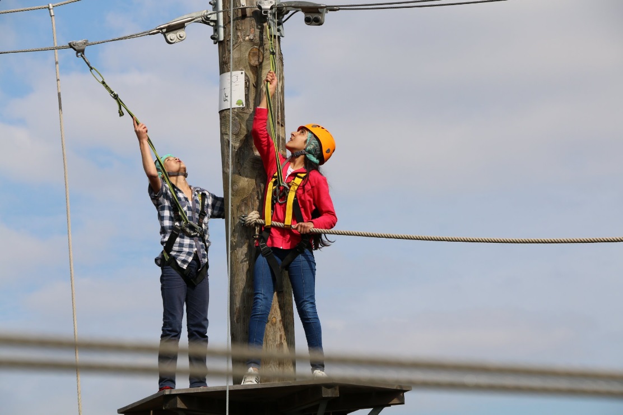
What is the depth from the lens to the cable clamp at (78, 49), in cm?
1307.0
